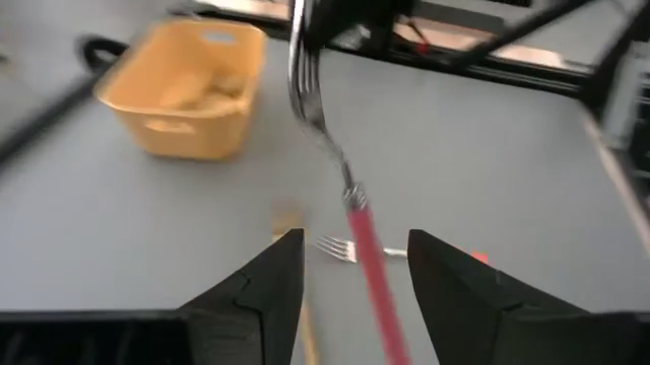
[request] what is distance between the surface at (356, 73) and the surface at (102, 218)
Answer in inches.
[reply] 15.9 inches
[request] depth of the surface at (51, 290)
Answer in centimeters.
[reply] 27.6 centimeters
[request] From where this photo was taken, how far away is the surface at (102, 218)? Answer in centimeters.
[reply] 32.5 centimeters
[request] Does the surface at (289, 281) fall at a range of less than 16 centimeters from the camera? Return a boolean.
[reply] True
